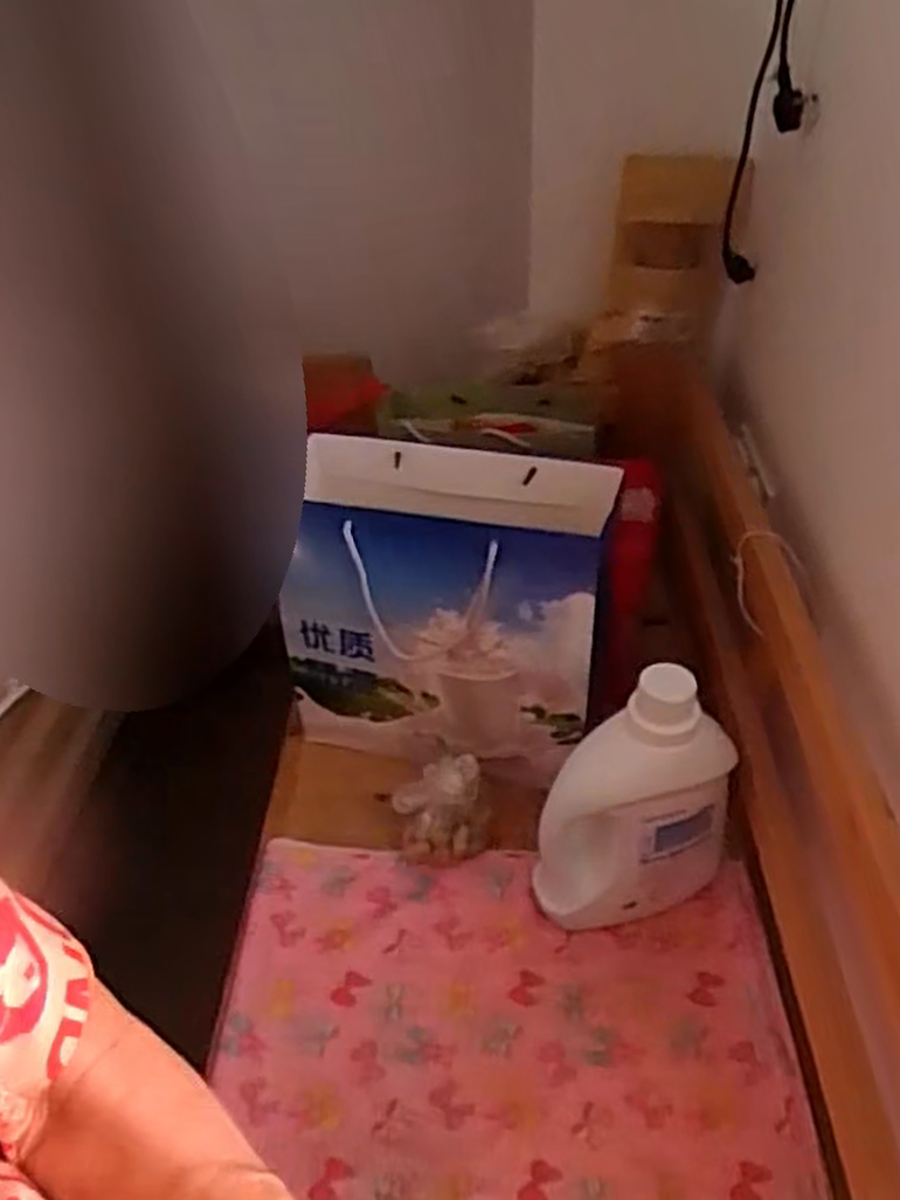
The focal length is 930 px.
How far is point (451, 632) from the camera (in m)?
0.905
